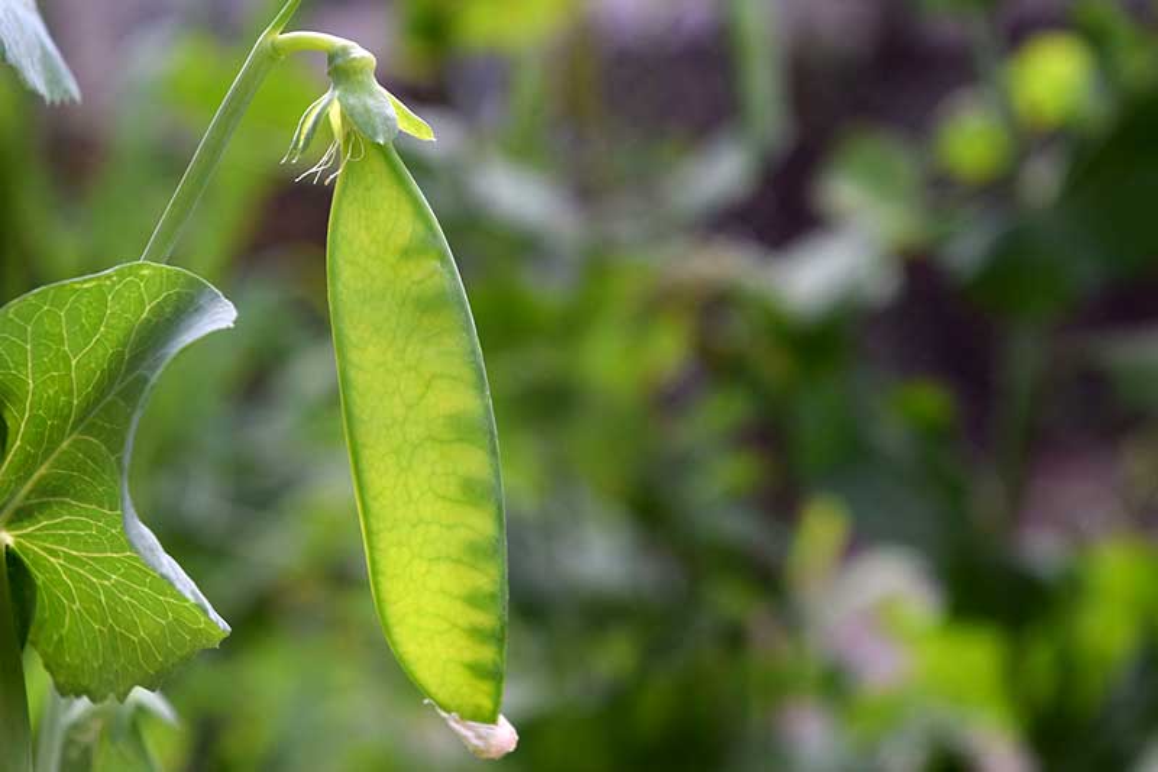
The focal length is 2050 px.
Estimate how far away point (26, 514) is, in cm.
25.3
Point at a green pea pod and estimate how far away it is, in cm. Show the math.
Pixel: (419, 438)
Edge pixels: (371, 142), (466, 720)
Size in the image = sqrt((466 - 371)^2 + (720 - 142)^2) = 586 px
Actual size: about 7.0 cm
Distance from the camera = focal length * actual size / size in the image = 2050 * 7.0 / 586 = 24.5 cm
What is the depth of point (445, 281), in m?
0.24
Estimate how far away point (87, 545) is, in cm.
25.5
